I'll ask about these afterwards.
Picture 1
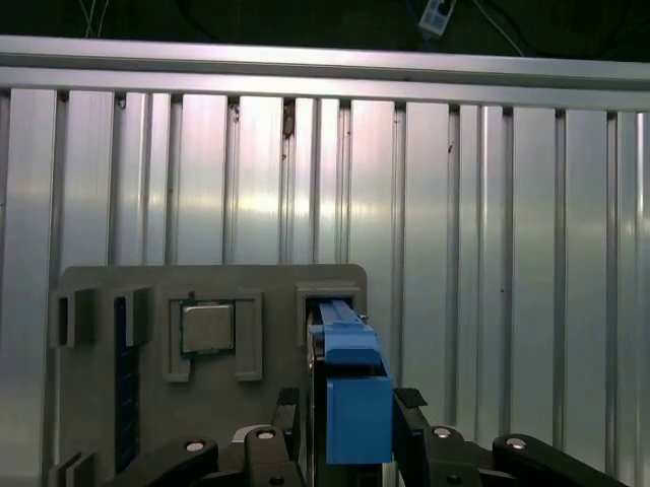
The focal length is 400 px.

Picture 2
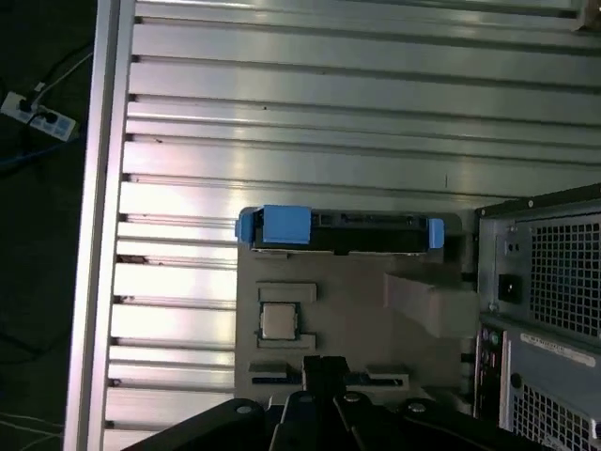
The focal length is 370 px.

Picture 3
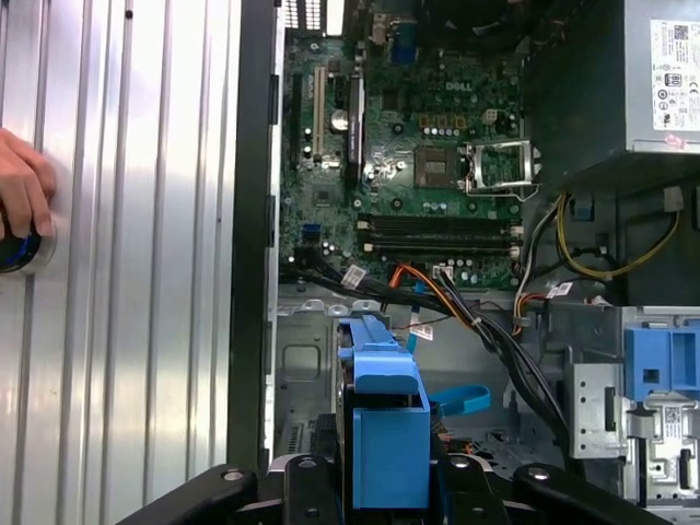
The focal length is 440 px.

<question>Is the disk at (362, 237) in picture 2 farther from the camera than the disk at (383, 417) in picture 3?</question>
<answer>yes</answer>
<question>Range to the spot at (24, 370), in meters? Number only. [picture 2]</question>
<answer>1.158</answer>
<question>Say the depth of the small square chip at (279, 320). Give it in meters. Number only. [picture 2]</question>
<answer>0.345</answer>
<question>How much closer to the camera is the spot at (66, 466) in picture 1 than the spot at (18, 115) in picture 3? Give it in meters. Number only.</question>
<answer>0.173</answer>
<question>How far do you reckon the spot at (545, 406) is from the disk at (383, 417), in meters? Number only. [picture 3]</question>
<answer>0.249</answer>
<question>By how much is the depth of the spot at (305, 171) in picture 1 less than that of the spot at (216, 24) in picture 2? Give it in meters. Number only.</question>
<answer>0.089</answer>
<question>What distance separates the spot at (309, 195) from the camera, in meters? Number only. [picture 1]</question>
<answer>0.286</answer>
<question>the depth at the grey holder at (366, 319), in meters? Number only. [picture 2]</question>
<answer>0.356</answer>
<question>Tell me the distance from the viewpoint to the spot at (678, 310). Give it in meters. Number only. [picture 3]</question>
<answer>0.279</answer>
